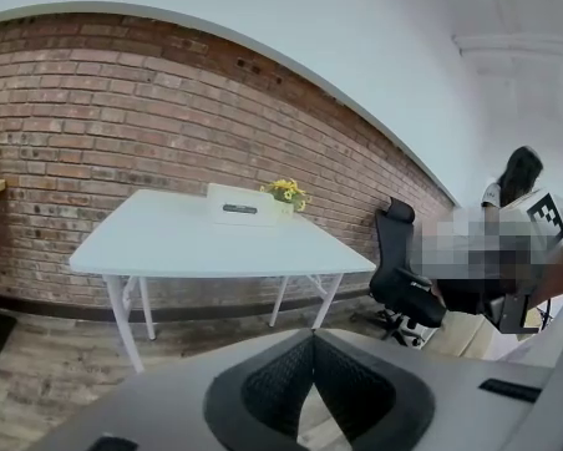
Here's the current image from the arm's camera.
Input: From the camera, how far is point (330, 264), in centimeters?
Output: 50.9
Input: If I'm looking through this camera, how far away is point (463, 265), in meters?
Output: 0.127
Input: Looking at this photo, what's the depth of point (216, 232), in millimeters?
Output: 529
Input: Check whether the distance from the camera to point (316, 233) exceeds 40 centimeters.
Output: Yes.
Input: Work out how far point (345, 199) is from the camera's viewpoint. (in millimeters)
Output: 1217
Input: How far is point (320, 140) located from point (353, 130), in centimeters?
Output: 25.2
